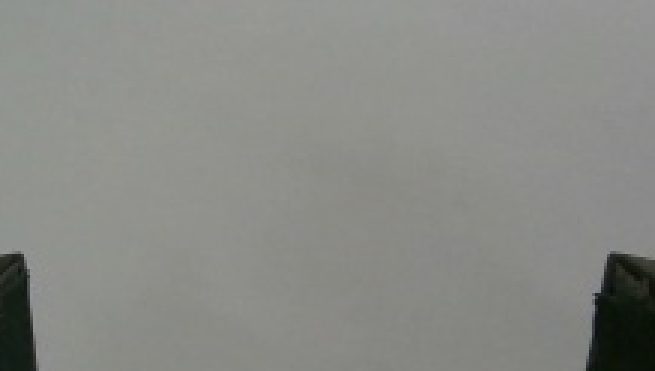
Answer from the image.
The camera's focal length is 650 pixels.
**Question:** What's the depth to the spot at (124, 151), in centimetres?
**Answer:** Approximately 22.0 cm

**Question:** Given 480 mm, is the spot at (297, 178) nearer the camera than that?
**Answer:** Yes

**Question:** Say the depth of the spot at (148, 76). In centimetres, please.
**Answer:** Approximately 24.5 cm

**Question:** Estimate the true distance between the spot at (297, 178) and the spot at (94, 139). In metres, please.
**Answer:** Approximately 0.075 m

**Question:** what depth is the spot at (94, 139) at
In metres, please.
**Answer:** Approximately 0.224 m

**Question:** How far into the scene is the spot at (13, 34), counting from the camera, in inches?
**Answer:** Approximately 10.4 in

